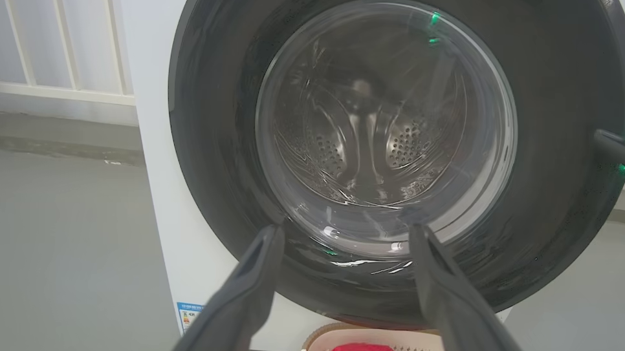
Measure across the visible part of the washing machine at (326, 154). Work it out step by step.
Actual span ≈ 52.2 cm
Edges: (145, 154), (597, 154)
Span in pixels = 597 - 145 = 452 px
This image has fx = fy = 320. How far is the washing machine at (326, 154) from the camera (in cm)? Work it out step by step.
Distance = focal length × actual span / span in pixels = 320 × 52.2 / 452 = 37.0 cm
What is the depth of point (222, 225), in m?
0.422
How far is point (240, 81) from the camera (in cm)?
35.8
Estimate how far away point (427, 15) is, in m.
0.329
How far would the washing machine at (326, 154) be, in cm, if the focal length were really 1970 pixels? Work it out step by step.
Distance = focal length × actual span / span in pixels = 1970 × 52.2 / 452 = 227.5 cm
